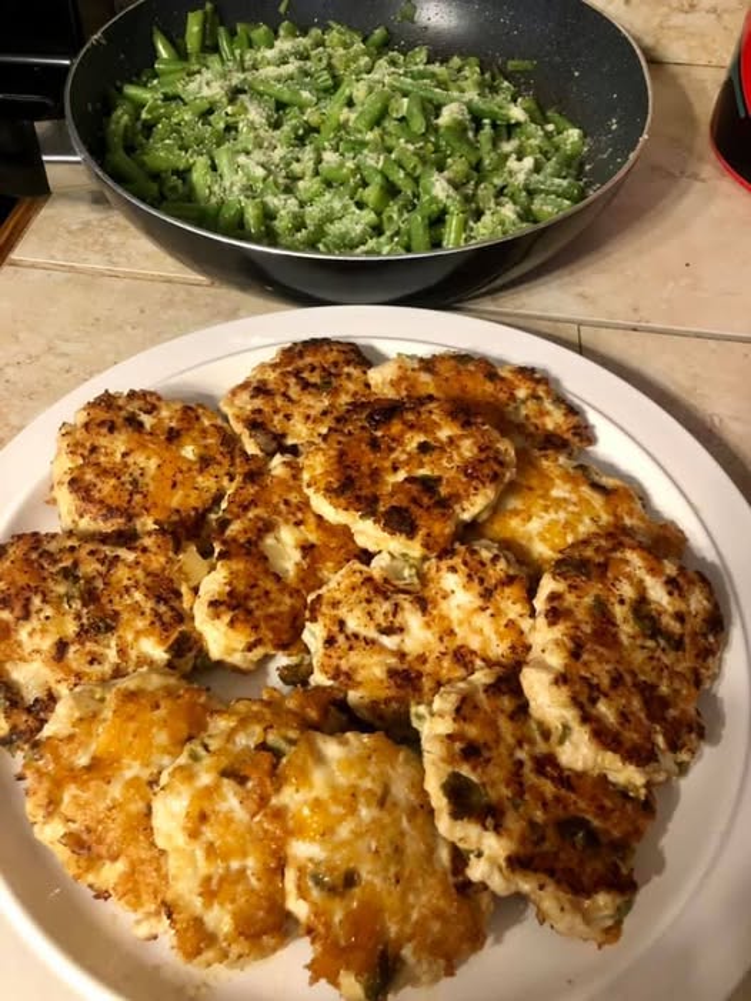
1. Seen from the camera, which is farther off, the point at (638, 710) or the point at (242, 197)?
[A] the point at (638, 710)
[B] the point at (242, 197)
[B]
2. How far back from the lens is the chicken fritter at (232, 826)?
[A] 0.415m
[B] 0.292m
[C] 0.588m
[A]
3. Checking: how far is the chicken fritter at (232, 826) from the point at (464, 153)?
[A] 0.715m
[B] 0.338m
[B]
